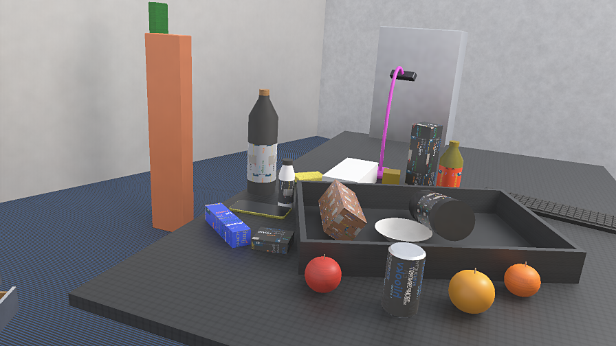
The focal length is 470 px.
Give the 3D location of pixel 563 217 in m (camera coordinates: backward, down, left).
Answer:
(-1.340, 0.128, -0.735)

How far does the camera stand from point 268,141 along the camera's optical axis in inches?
53.41

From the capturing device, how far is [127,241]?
2.717 meters

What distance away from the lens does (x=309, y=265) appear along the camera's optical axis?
2.928ft

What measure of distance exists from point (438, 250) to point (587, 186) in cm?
106.0

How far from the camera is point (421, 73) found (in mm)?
2113

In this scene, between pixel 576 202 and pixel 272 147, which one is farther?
pixel 576 202

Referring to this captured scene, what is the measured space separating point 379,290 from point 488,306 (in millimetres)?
202

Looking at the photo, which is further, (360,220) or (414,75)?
(414,75)

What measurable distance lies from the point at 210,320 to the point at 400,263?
341 millimetres

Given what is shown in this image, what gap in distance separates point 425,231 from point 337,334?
47.4 centimetres

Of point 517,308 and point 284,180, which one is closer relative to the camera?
point 517,308

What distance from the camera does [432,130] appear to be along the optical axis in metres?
1.467

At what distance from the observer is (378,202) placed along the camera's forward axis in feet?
4.390

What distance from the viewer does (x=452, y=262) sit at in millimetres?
968

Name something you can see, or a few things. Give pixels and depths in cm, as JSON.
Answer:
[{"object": "bottle", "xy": [286, 184], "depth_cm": 128.6}, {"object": "box", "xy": [341, 213], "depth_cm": 106.3}, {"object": "block", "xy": [391, 176], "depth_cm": 151.3}]

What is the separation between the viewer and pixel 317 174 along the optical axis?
5.110 ft

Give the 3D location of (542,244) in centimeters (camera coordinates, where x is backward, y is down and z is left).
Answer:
(-111.4, 17.0, -56.2)
